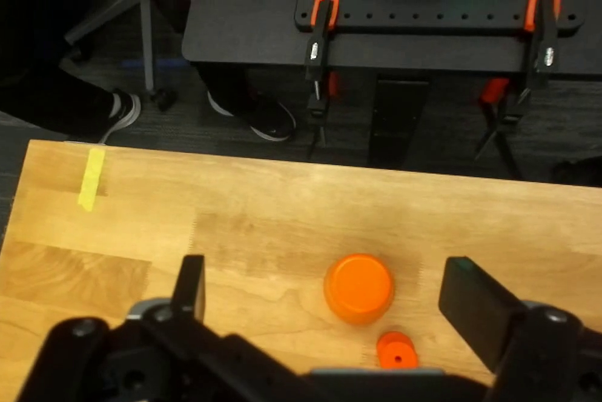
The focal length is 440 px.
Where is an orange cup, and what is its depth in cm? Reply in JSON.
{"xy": [360, 282], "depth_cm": 42.4}
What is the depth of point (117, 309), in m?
0.566
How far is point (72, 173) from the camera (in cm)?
62.7
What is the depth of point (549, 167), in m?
1.211
